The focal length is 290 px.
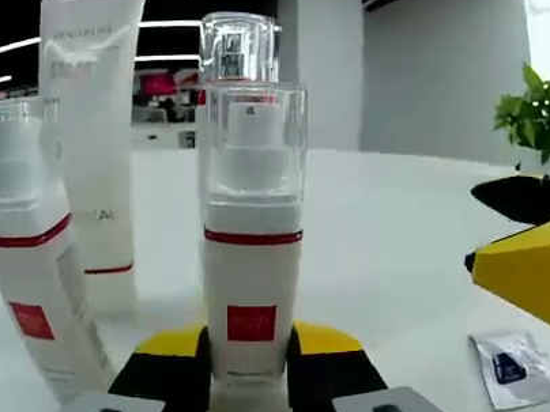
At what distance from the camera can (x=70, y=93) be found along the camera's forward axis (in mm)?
104

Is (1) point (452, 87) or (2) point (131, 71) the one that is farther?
(1) point (452, 87)

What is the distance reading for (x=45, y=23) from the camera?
0.09m

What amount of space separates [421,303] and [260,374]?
0.14m

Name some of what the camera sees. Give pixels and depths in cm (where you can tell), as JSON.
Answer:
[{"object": "white pump bottle", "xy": [252, 245], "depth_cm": 7.9}, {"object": "small flat sachet", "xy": [511, 369]}, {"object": "tall white tube", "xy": [94, 143], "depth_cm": 11.9}, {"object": "potted plant", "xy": [546, 117]}]

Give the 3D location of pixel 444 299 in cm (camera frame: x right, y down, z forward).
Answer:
(12.7, 6.9, 17.9)

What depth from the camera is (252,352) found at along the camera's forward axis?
0.09 metres

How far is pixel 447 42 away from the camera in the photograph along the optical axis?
2151mm

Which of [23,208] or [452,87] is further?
[452,87]

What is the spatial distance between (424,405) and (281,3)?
3.36 metres

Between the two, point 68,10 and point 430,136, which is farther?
point 430,136

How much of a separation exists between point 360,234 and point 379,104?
3.57 metres

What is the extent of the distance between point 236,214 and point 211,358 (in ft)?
0.19

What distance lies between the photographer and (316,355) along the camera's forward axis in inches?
3.29

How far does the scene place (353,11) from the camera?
7.787 feet

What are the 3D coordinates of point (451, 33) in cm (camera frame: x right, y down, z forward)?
(179.4, -163.5, 206.4)

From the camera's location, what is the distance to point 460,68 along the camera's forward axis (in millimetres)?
2083

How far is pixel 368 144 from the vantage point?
3.70 meters
